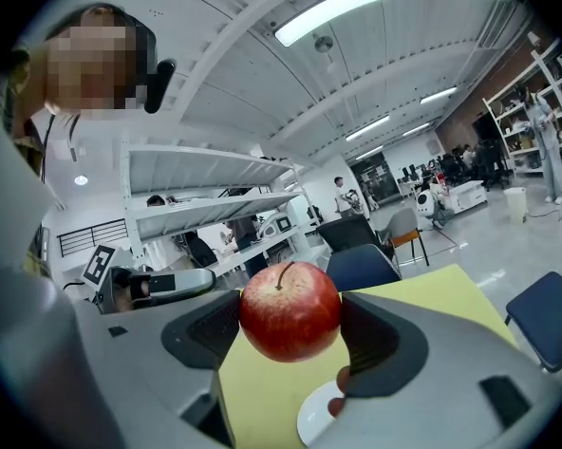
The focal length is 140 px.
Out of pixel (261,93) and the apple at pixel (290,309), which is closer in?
the apple at pixel (290,309)
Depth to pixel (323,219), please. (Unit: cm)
approx. 574.4 cm
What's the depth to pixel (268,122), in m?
approx. 2.347 m
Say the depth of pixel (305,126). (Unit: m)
approx. 2.558 m
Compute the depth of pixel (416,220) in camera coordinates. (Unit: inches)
approx. 45.8 in
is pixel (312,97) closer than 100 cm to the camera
no
